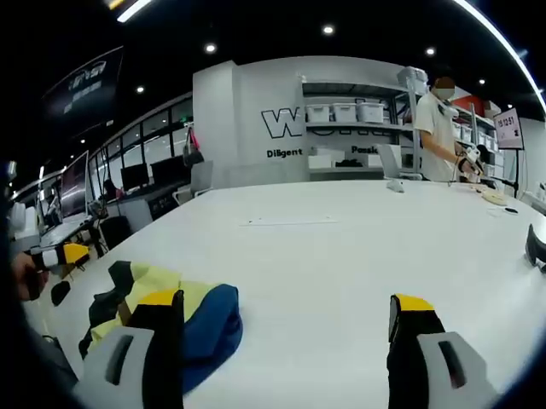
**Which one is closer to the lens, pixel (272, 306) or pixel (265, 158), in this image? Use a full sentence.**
When pixel (272, 306) and pixel (265, 158) are compared by distance to the camera, the closer is pixel (272, 306).

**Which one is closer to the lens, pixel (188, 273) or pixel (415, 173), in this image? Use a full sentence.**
When pixel (188, 273) and pixel (415, 173) are compared by distance to the camera, the closer is pixel (188, 273).

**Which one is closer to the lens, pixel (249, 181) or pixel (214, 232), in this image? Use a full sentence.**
When pixel (249, 181) and pixel (214, 232) are compared by distance to the camera, the closer is pixel (214, 232).

